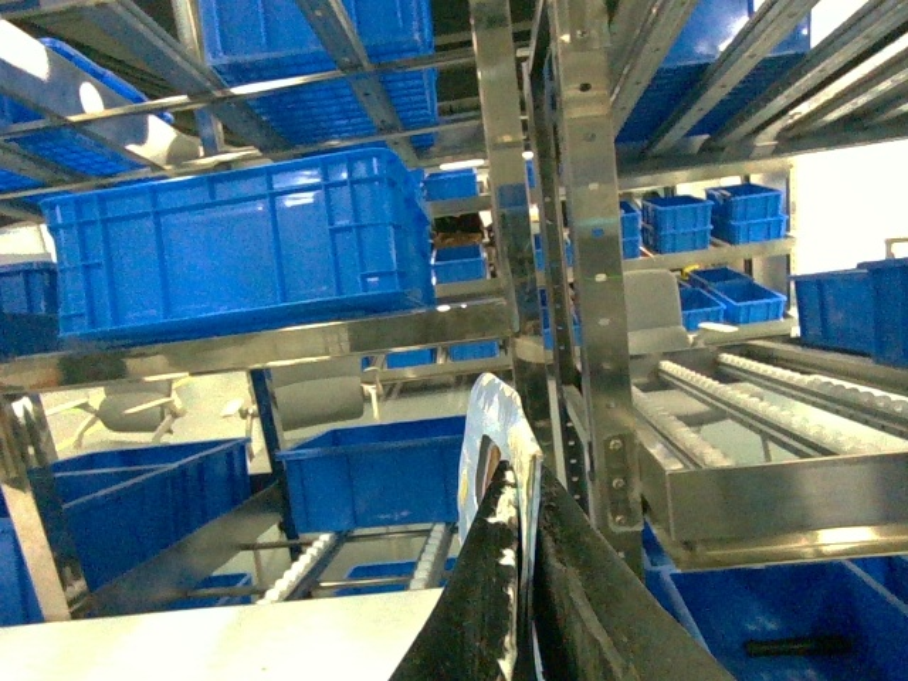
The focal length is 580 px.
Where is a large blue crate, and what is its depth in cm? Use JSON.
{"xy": [317, 237], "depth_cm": 62.0}
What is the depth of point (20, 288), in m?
0.956
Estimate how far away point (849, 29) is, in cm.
75.4
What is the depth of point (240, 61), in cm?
82.0
